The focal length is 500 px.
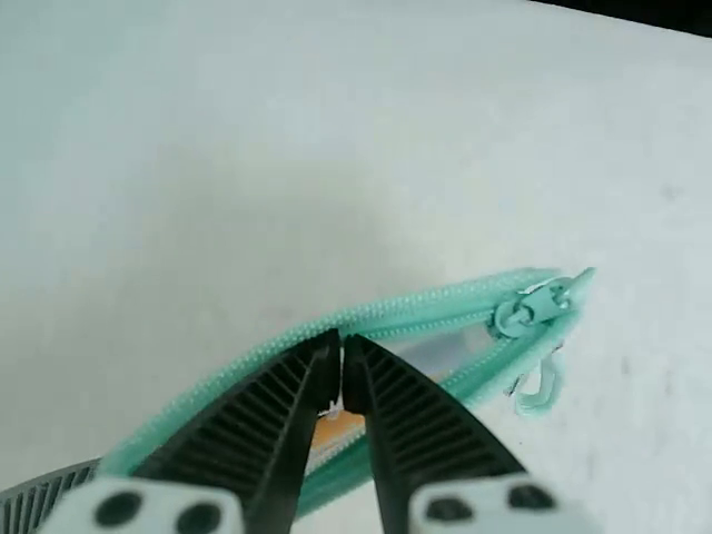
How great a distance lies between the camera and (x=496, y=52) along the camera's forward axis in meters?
0.337

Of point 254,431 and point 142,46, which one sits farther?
point 142,46

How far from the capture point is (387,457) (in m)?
0.093

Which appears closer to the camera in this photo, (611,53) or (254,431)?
(254,431)

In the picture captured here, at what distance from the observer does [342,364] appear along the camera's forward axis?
0.137m

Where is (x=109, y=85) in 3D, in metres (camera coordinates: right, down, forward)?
(-0.177, -0.126, 0.349)

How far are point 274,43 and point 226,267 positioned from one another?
158 mm

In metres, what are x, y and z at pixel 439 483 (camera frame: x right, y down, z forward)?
(0.012, 0.035, 0.082)

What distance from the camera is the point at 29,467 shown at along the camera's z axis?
305mm

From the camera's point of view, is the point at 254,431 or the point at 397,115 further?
the point at 397,115

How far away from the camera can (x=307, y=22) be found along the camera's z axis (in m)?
0.347

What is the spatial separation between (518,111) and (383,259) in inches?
5.22

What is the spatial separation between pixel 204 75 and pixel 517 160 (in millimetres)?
219

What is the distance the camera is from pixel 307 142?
13.12 inches

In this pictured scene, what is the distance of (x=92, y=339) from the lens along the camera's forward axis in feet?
1.046

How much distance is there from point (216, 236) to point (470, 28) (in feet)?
0.720

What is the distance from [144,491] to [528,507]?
57mm

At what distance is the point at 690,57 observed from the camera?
330mm

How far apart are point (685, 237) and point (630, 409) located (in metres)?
0.112

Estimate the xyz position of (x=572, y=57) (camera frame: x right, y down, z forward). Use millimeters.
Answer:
(137, -139, 334)

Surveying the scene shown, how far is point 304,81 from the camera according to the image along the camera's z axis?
0.340 meters
